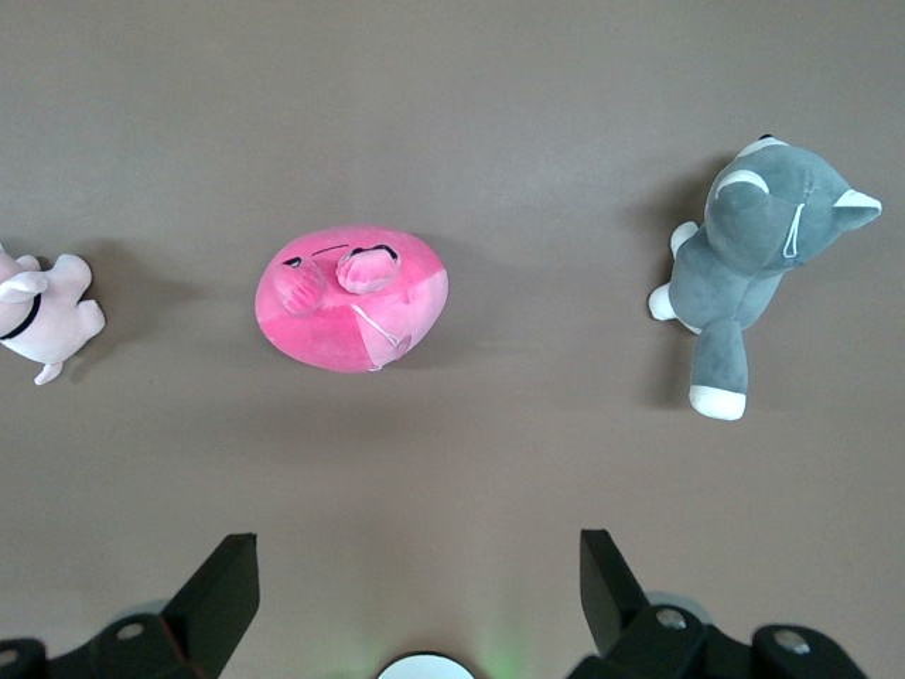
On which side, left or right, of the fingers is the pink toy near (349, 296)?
Left, as far as I can tell.
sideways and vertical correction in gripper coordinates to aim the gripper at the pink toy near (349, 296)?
It's 78 mm left and 62 mm up.
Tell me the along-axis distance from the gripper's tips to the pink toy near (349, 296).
Looks like 322 mm.
